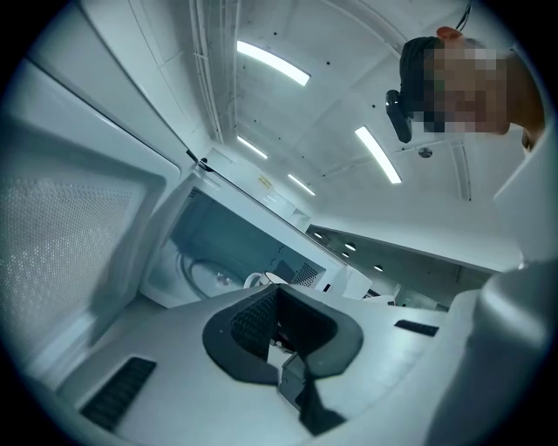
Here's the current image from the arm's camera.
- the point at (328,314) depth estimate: 63 mm
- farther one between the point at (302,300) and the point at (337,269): The point at (337,269)
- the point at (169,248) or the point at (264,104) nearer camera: The point at (169,248)
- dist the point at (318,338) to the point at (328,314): 19 mm
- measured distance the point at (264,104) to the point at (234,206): 4353 mm
